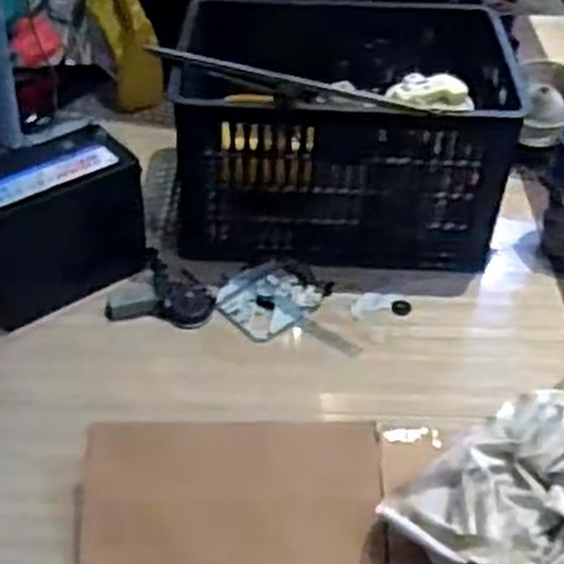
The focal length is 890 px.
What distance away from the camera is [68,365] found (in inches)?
47.06

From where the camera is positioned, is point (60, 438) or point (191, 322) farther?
point (191, 322)

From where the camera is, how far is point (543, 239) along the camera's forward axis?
1.455m

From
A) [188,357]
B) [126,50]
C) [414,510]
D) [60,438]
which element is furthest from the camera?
[126,50]

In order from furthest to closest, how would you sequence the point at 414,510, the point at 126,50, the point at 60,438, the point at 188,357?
the point at 126,50 > the point at 188,357 > the point at 60,438 > the point at 414,510

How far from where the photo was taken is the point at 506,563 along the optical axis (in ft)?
3.038

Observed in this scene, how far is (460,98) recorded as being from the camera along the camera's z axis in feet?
4.170

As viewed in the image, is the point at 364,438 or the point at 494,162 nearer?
the point at 364,438

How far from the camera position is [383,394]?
1.194 m

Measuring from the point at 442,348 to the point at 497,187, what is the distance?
246 millimetres

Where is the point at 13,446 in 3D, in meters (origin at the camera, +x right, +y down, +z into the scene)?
(-0.329, 0.201, 1.092)

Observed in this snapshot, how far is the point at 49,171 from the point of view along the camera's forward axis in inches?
48.19

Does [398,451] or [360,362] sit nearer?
[398,451]

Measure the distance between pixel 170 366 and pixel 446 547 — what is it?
0.453 meters

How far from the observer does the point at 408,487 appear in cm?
100.5

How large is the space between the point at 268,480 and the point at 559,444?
326 mm

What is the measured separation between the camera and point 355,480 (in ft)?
3.389

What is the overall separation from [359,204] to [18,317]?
52.1 centimetres

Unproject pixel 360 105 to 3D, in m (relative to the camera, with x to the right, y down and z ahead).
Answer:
(0.109, -0.244, 1.220)

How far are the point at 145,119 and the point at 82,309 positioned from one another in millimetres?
573

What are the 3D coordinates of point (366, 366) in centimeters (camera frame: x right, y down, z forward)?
(11.6, 11.6, 123.0)

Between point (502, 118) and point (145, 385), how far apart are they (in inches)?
23.86

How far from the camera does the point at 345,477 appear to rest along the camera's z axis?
1035mm
